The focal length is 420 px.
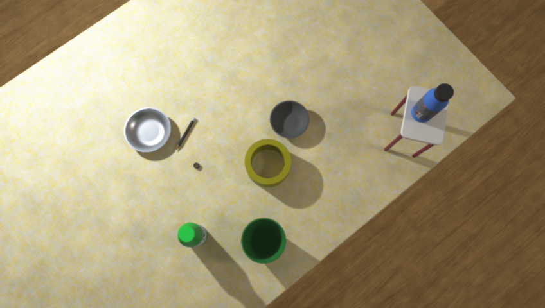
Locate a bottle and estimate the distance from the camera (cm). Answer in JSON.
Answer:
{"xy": [192, 235], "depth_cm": 83.1}

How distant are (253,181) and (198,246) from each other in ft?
0.612

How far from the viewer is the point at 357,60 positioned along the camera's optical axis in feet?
3.373

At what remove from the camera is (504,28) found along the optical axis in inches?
78.93

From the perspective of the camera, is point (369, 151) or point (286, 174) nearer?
point (286, 174)

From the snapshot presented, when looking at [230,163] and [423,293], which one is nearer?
[230,163]

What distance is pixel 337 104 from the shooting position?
1.003 metres

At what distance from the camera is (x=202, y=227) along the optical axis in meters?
0.901

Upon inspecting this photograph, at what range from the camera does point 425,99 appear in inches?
30.08

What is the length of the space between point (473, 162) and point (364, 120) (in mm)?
1102

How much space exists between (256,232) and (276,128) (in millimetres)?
241

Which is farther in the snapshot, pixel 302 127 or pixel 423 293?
pixel 423 293

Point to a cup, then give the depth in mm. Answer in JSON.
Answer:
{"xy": [263, 240], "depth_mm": 930}

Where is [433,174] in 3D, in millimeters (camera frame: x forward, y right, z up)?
(1850, 707, -92)

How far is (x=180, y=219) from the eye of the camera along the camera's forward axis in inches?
37.18

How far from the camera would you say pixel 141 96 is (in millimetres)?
1008

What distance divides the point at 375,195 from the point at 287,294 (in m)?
0.939

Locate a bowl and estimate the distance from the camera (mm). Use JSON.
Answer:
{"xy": [147, 129], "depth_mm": 986}

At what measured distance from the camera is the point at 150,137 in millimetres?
982

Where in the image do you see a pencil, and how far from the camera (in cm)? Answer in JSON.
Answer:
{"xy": [186, 133], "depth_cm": 98.1}

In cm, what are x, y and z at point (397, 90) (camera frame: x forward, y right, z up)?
(101.1, 30.0, 15.2)
